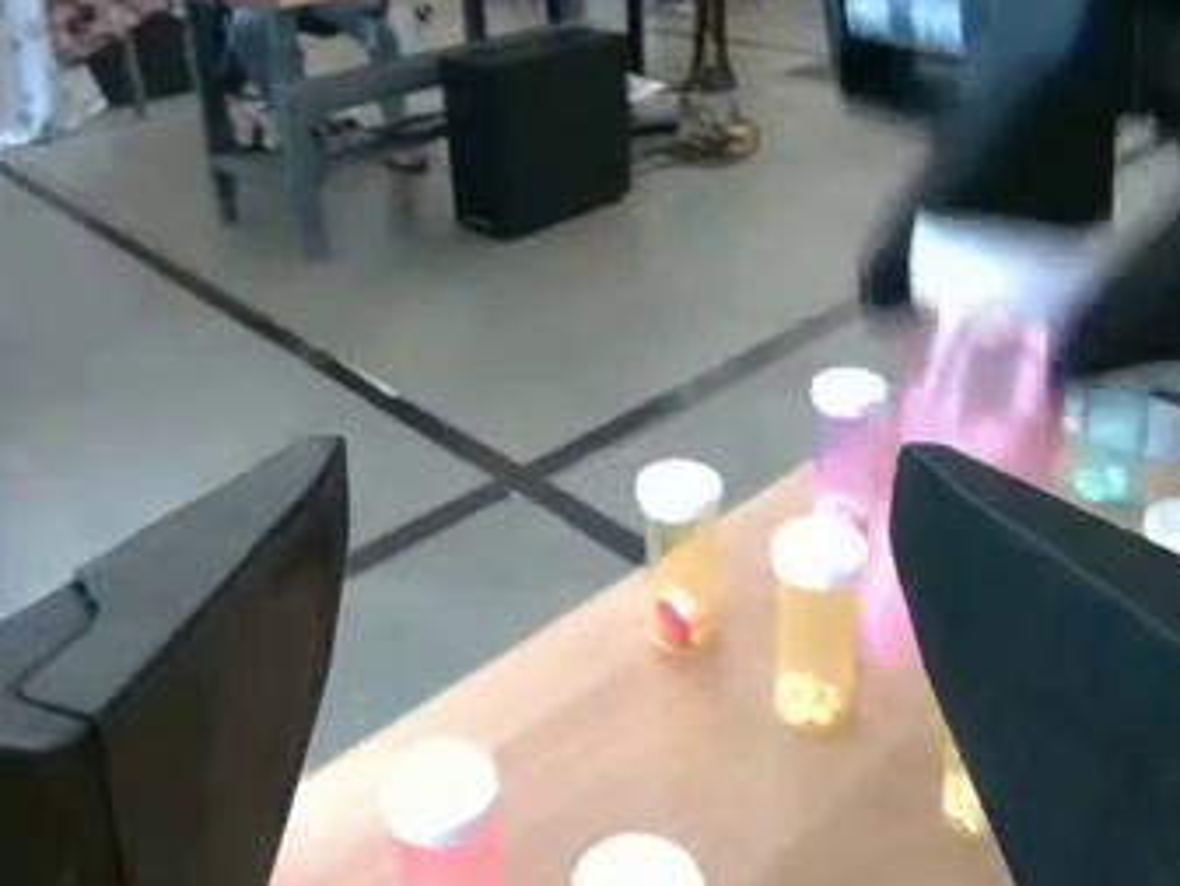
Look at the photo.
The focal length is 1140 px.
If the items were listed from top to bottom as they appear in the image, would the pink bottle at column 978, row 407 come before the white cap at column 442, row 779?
yes
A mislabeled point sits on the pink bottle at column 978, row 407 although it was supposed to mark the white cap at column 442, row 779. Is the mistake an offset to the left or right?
right
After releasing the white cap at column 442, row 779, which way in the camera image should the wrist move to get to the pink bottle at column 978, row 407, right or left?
right
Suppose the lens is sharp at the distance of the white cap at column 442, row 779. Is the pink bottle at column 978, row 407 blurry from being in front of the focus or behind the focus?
in front of the focus
